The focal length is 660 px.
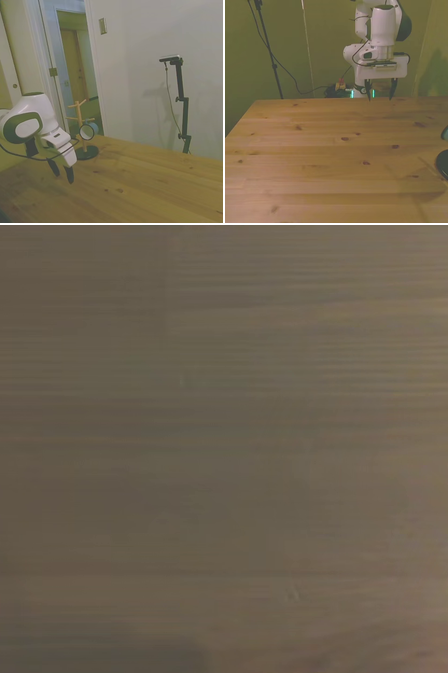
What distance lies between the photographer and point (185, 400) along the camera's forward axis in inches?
9.75

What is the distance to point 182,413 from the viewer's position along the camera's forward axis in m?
0.247

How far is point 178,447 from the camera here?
24.5cm

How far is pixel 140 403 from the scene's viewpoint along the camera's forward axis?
0.246 metres

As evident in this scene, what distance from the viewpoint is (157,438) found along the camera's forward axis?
24.5cm

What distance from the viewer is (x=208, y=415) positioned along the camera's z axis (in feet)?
0.811

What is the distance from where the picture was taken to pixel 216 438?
246 mm
